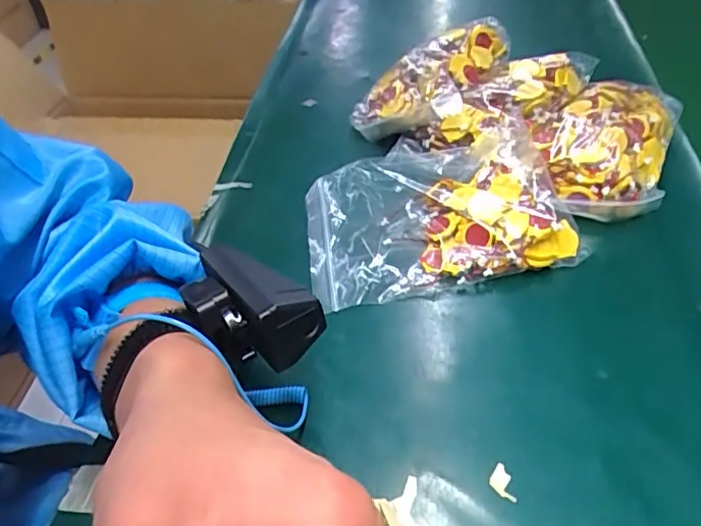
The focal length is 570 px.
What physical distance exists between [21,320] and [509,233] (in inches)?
10.58

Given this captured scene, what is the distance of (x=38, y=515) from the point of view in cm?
39.3

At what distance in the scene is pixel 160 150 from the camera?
0.874 m

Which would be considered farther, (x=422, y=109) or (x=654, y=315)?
(x=422, y=109)

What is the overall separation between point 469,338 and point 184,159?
2.109 ft

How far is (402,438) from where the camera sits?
0.921ft

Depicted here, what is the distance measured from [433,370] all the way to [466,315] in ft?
0.148

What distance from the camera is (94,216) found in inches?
11.32

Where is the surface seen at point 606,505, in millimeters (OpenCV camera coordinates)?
(114, 108, 252)

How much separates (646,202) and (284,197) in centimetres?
24.8

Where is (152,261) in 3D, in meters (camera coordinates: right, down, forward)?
(-0.098, -0.001, 0.280)

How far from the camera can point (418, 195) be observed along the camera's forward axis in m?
0.385

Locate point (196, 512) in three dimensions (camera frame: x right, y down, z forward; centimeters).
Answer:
(-4.1, 6.6, 14.9)

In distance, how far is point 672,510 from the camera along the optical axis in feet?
0.816

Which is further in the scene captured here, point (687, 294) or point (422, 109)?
point (422, 109)

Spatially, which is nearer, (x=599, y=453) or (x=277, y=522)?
(x=277, y=522)

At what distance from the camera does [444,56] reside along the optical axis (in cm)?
44.9

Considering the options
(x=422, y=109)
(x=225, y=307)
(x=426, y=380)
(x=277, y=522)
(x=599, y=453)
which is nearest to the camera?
(x=277, y=522)

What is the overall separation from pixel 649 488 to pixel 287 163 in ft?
1.060

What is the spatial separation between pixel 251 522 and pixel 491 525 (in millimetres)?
144

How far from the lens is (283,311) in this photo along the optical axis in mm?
234

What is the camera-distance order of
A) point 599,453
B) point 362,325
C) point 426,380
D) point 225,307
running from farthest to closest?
point 362,325 > point 426,380 > point 599,453 > point 225,307

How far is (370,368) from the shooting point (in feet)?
1.027
